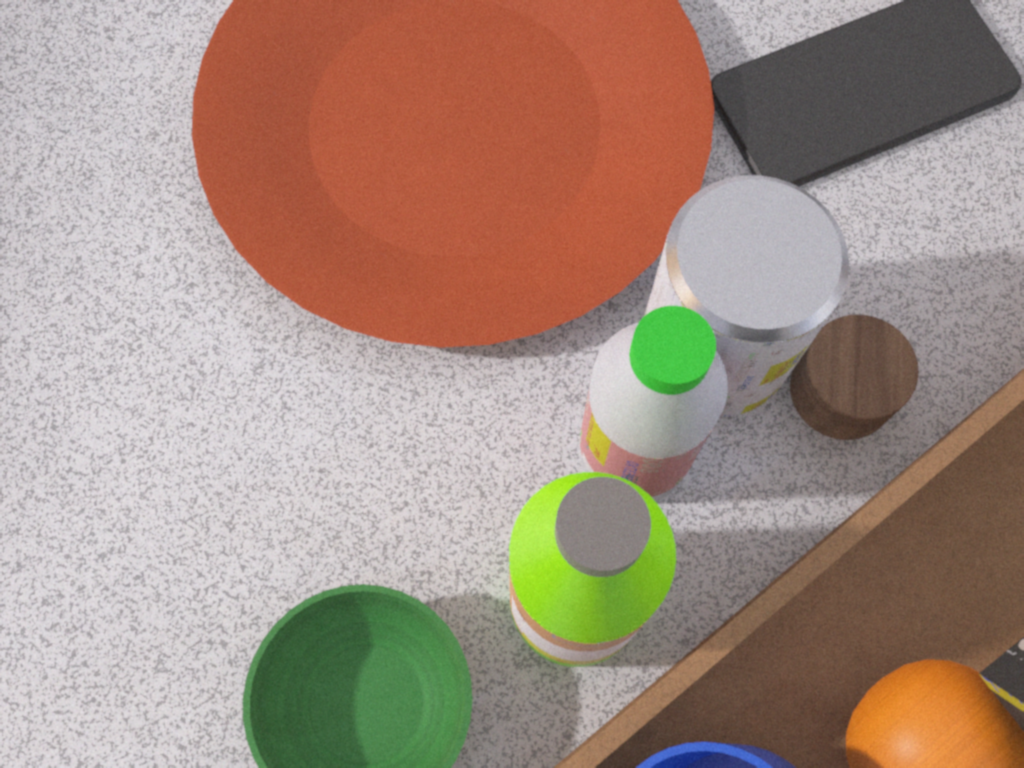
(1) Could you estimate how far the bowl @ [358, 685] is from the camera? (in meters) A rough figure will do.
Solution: Approximately 0.51 meters
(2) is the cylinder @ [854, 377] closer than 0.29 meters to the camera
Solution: No
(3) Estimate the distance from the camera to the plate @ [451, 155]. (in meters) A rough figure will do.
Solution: Approximately 0.60 meters
